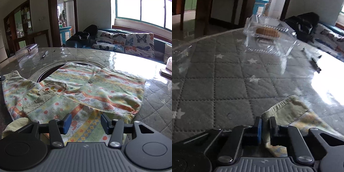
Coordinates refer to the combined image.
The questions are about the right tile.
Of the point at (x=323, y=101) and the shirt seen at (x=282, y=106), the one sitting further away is the point at (x=323, y=101).
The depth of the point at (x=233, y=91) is 22.1 centimetres.
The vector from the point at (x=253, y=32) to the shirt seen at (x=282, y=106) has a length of 20.9 centimetres.
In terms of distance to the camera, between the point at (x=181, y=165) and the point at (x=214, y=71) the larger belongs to the point at (x=214, y=71).
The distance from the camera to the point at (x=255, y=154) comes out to 13.9 centimetres.
